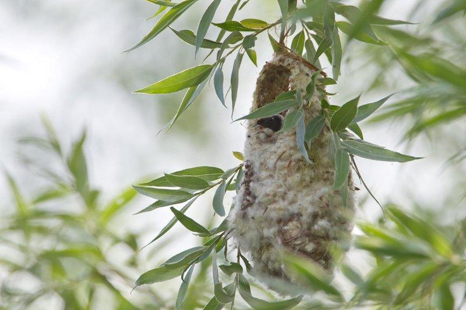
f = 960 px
From where the picture was taken, the green leaf at (x=373, y=19) is about 67 centimeters away.
As the crow flies, the narrow pointed leaf at (x=374, y=152) to pixel (x=89, y=266) is 31 centimeters.
The 3D distance between the green leaf at (x=373, y=19) and the nest entrance hole at (x=271, y=83) comes to 15 centimeters.
Relative to the camera, the narrow pointed leaf at (x=374, y=152) sits at a depth of 65 centimeters.
Weighing pixel (x=89, y=266) against pixel (x=318, y=142) for camera distance, the nearer is pixel (x=318, y=142).
The range from the camera to the nest entrance hole is 80 centimeters.
